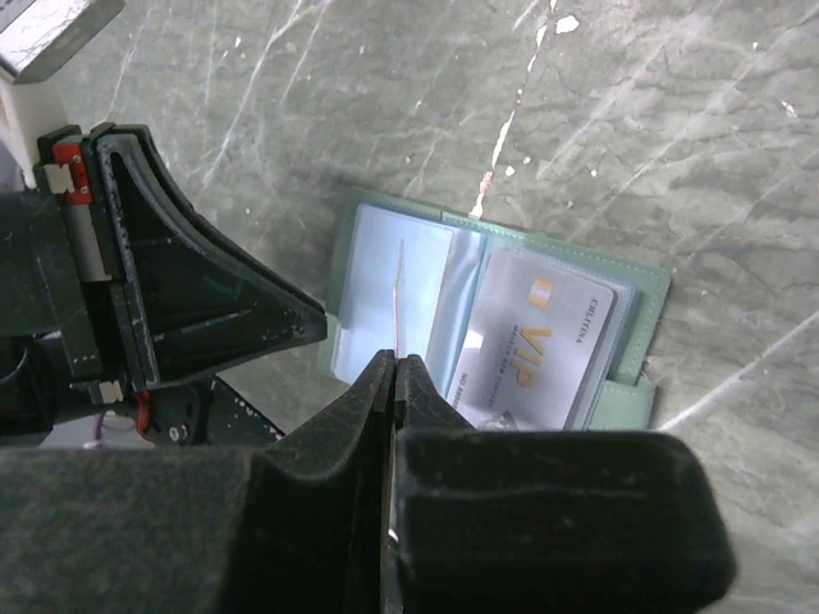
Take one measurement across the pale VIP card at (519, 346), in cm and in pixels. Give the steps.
True span ≈ 5.4 cm
Edge pixels: (468, 329), (587, 368)
Apparent span = √((587 - 468)² + (368 - 329)²) = 125 px
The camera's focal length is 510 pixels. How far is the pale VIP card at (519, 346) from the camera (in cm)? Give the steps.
Depth = focal length · true span / apparent span = 510 · 5.4 / 125 = 22.0 cm
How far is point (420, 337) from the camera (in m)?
0.24
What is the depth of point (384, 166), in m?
0.25
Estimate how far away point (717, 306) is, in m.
0.18
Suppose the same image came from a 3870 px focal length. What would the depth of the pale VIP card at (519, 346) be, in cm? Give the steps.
Depth = focal length · true span / apparent span = 3870 · 5.4 / 125 = 167.2 cm
